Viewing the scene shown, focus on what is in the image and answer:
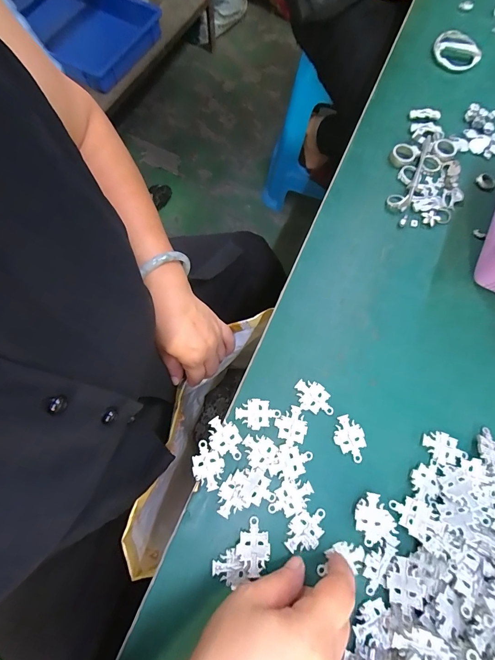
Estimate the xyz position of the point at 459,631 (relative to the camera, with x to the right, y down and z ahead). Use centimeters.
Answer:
(14.3, 20.3, 22.0)

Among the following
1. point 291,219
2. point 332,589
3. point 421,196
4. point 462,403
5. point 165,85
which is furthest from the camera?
point 165,85

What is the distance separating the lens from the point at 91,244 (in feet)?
0.696

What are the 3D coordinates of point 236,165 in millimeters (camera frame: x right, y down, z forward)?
(-43, -626, 1239)

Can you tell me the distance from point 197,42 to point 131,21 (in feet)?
1.315

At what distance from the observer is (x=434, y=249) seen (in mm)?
337

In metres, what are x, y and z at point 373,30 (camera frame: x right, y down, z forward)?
(0.259, -0.615, 0.664)

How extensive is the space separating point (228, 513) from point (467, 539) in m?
0.179

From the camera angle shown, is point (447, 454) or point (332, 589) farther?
point (447, 454)

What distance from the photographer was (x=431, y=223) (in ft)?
1.131

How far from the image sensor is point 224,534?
256 mm

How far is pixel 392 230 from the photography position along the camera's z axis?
0.347 metres

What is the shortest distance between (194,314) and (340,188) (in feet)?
0.691

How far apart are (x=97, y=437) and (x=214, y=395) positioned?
0.573 meters

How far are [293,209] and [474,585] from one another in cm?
116.4

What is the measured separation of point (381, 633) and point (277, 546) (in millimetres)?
89

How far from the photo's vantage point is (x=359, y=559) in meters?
0.251

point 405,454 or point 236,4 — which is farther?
point 236,4

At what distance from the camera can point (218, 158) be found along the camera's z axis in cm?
127.2

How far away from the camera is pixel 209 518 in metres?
0.259

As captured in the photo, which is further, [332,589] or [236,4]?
[236,4]

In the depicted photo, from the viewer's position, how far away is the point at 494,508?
10.01 inches

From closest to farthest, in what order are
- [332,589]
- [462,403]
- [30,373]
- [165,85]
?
[30,373] → [332,589] → [462,403] → [165,85]
